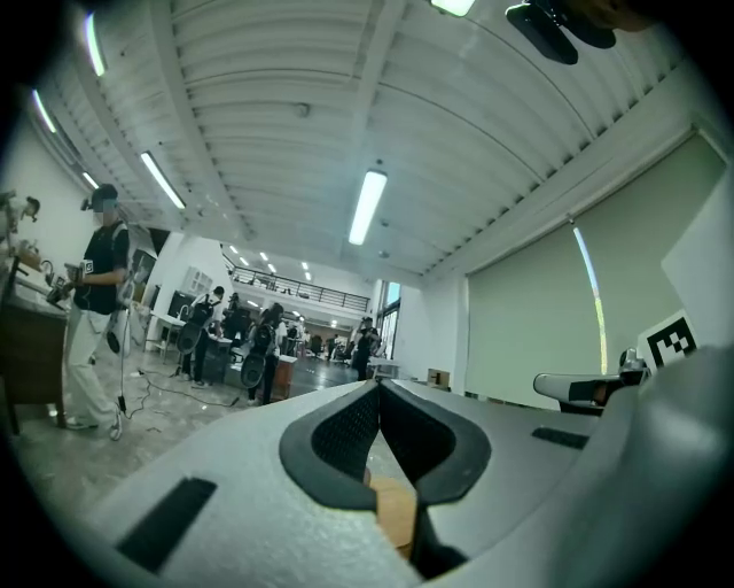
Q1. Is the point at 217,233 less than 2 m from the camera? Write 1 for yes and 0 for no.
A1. 0

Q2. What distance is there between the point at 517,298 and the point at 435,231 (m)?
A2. 1.40 m.

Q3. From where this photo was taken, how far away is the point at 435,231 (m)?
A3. 2.33 m.

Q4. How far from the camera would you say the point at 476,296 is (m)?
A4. 2.42 m.

